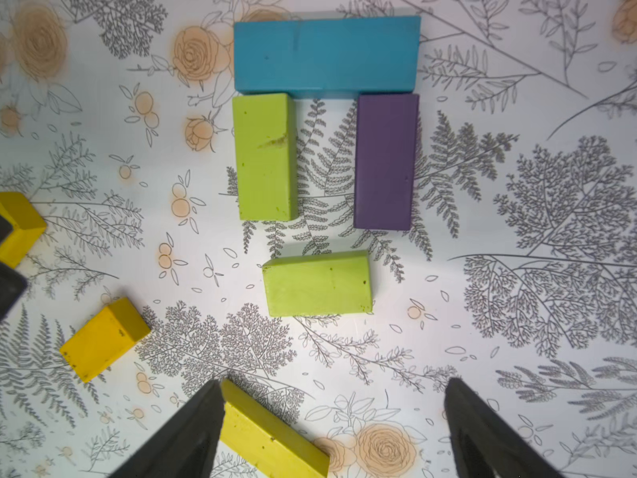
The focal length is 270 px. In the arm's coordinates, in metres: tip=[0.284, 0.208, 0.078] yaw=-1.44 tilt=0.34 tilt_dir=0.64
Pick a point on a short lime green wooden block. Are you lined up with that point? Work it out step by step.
Short lime green wooden block: pixel (319, 285)
Where the gripper would land: (350, 310)
Error right in the picture ≈ -0.016 m
Error up in the picture ≈ 0.018 m
Picture right, in the arm's axes = (cos(yaw), sin(yaw)) = (cos(-1.44), sin(-1.44)) = (0.130, -0.991)
Picture up, in the arm's axes = (-sin(yaw), cos(yaw)) = (0.991, 0.130)
Move = error right · picture right + error up · picture up = -0.016 · (0.130, -0.991) + 0.018 · (0.991, 0.130) = (0.016, 0.018) m
Goal = tip + move = (0.284, 0.208) + (0.016, 0.018) = (0.300, 0.226) m
Length of the move = √(0.016² + 0.018²) = 0.024 m
Lined up (within 0.02 m)? 0.024 ≥ 0.02, so no
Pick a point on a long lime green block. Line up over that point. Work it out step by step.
Long lime green block: pixel (266, 159)
Where the gripper would land: (350, 310)
Error right in the picture ≈ -0.044 m
Error up in the picture ≈ 0.080 m
Picture right, in the arm's axes = (cos(yaw), sin(yaw)) = (cos(-1.44), sin(-1.44)) = (0.130, -0.991)
Picture up, in the arm's axes = (-sin(yaw), cos(yaw)) = (0.991, 0.130)
Move = error right · picture right + error up · picture up = -0.044 · (0.130, -0.991) + 0.080 · (0.991, 0.130) = (0.074, 0.054) m
Goal = tip + move = (0.284, 0.208) + (0.074, 0.054) = (0.358, 0.262) m
Length of the move = √(0.074² + 0.054²) = 0.092 m
Lined up before the move (within 0.02 m)? 0.092 ≥ 0.02, so no
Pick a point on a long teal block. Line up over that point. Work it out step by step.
Long teal block: pixel (327, 55)
Where the gripper would land: (350, 310)
Error right in the picture ≈ -0.011 m
Error up in the picture ≈ 0.124 m
Picture right, in the arm's axes = (cos(yaw), sin(yaw)) = (cos(-1.44), sin(-1.44)) = (0.130, -0.991)
Picture up, in the arm's axes = (-sin(yaw), cos(yaw)) = (0.991, 0.130)
Move = error right · picture right + error up · picture up = -0.011 · (0.130, -0.991) + 0.124 · (0.991, 0.130) = (0.121, 0.027) m
Goal = tip + move = (0.284, 0.208) + (0.121, 0.027) = (0.405, 0.235) m
Length of the move = √(0.121² + 0.027²) = 0.124 m
Lined up before the move (within 0.02 m)? 0.124 ≥ 0.02, so no
